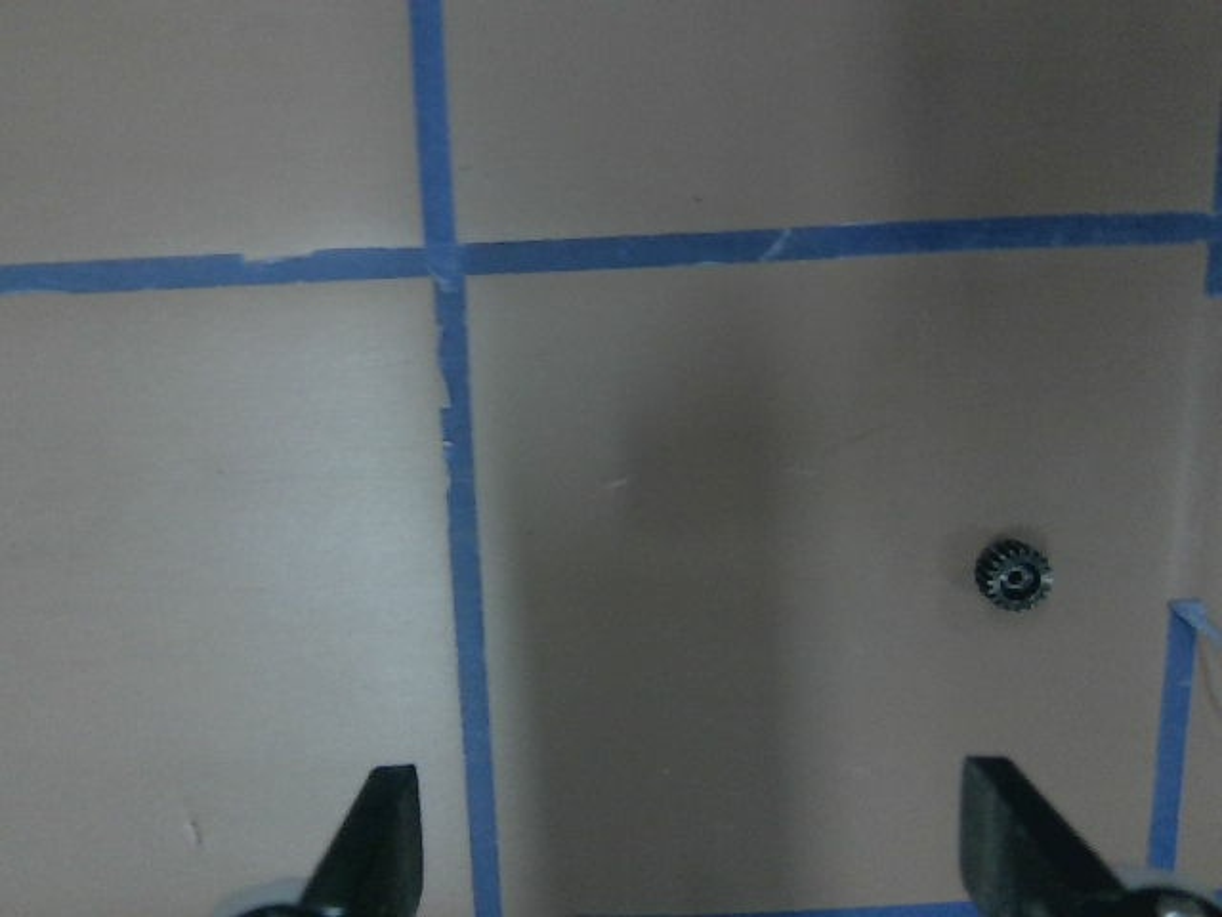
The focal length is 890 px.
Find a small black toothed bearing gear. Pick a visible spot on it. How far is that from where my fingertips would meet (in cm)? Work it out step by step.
Where the fingertips would meet: at (684, 779), depth: about 16.0 cm
Small black toothed bearing gear: at (1012, 572), depth: about 29.2 cm
Ahead = object depth - fingertip depth = 29.2 - 16.0 = 13.2 cm
Right of the fingertips: about 11.8 cm
Down from the fingertips: about -2.1 cm
Distance = sqrt(ahead^2 + right^2 + down^2) = sqrt(13.2^2 + 11.8^2 + (-2.1)^2) = 17.8 cm
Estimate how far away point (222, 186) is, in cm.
27.5
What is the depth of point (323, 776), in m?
0.314
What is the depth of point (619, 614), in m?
0.302
